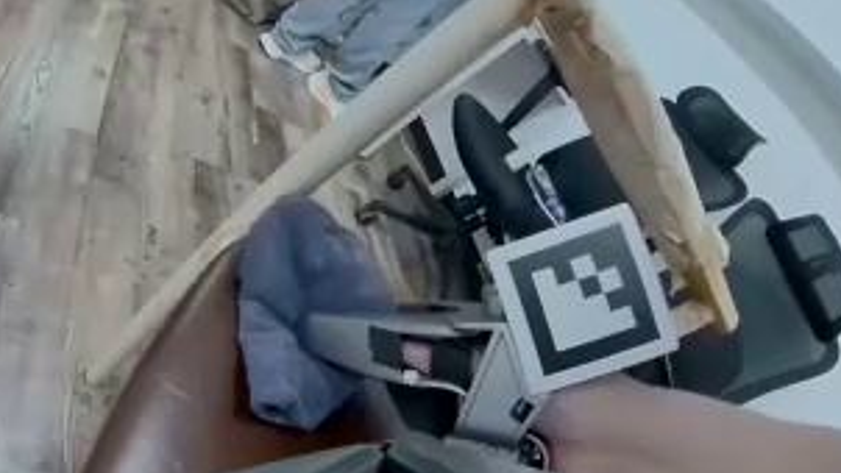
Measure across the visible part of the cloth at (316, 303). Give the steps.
True span ~ 14.7 cm
Opposite edges: (316, 201), (316, 429)
Apparent span = 429 - 201 = 228 px
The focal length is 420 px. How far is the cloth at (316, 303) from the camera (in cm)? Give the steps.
Depth = focal length * true span / apparent span = 420 * 14.7 / 228 = 27.1 cm
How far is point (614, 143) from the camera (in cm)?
28.9
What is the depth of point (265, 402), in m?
0.224
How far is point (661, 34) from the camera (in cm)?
135.3
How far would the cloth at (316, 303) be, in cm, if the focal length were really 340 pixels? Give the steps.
Depth = focal length * true span / apparent span = 340 * 14.7 / 228 = 21.9 cm
